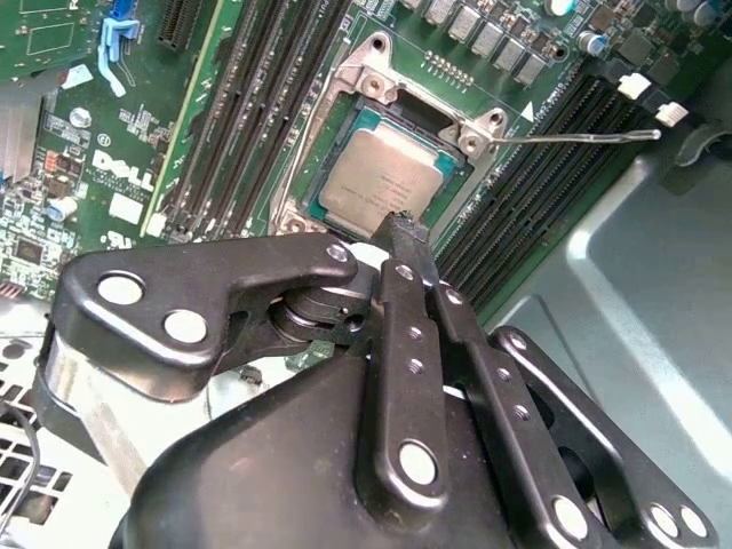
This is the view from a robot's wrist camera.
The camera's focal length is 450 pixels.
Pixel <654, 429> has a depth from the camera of 14.1 centimetres.
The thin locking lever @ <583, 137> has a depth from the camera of 14.0 centimetres.
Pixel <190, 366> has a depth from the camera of 6.6 centimetres.
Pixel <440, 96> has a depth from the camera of 18.0 centimetres.
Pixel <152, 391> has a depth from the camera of 6.8 centimetres.
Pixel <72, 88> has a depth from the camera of 17.7 centimetres.
